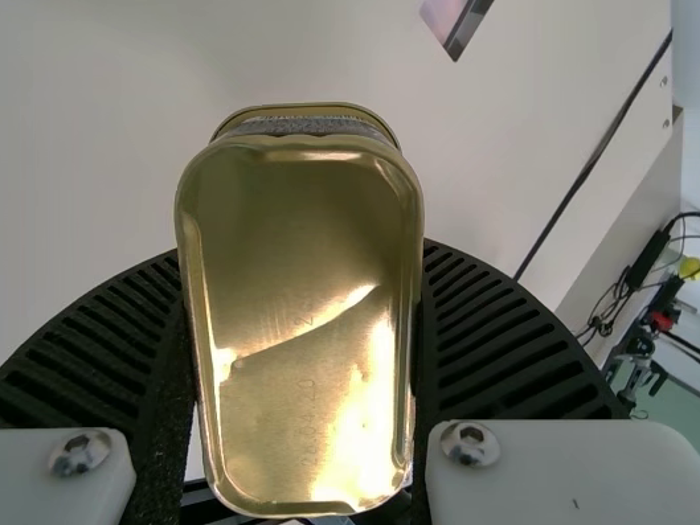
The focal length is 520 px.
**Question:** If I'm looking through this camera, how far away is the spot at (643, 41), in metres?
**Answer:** approximately 0.56 metres

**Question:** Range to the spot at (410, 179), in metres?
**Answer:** approximately 0.10 metres

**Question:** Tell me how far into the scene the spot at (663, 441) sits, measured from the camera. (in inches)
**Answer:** approximately 3 inches

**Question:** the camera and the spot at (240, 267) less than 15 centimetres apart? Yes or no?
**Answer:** yes

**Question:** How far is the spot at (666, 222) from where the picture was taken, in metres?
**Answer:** approximately 1.33 metres

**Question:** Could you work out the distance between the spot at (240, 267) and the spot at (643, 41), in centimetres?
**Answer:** approximately 62 centimetres

